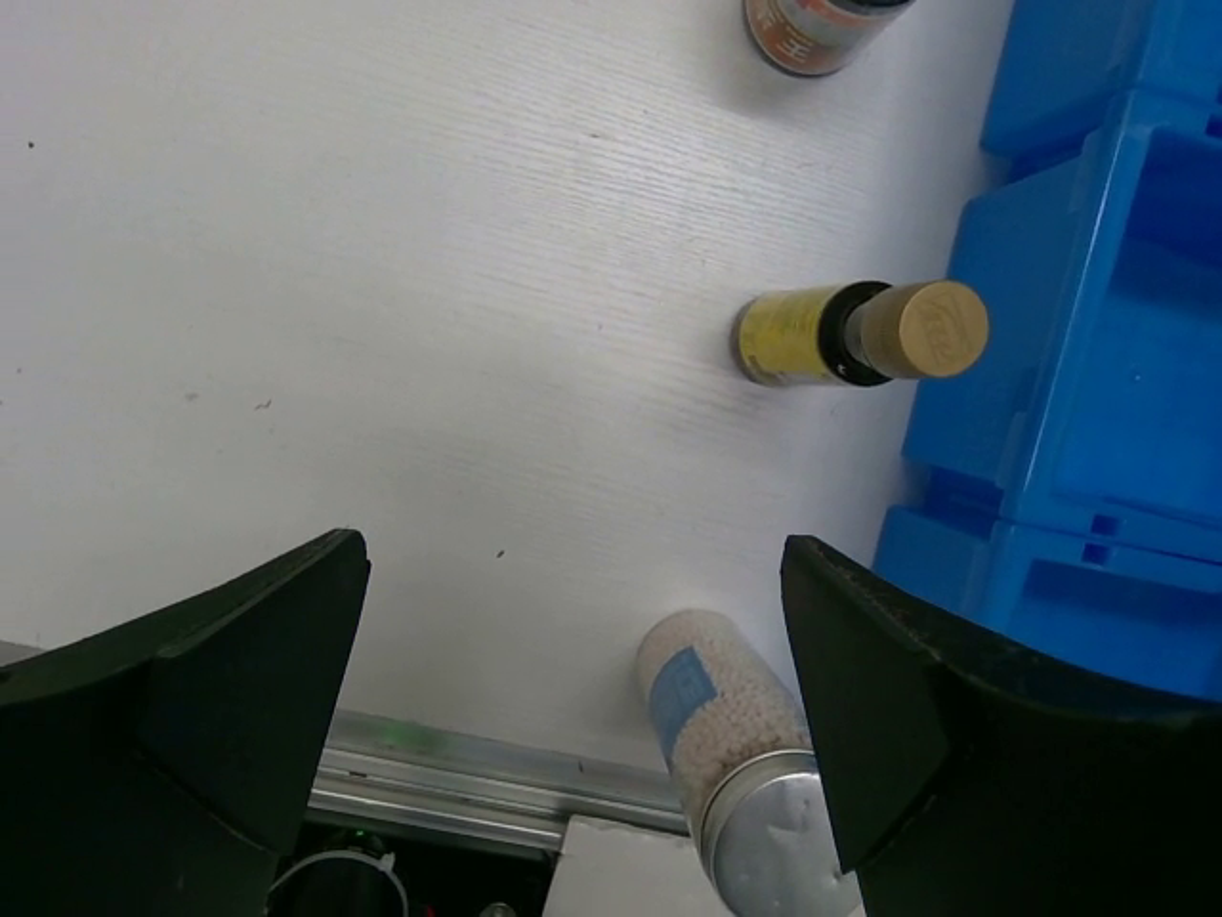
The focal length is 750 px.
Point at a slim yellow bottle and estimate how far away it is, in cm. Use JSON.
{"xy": [871, 333], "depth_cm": 22.7}
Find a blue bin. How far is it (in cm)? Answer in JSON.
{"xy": [1075, 52], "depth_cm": 29.2}
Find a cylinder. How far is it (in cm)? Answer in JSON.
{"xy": [804, 37], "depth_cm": 30.8}
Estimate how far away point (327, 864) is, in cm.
35.0
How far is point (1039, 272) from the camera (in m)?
0.285
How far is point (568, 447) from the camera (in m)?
0.359
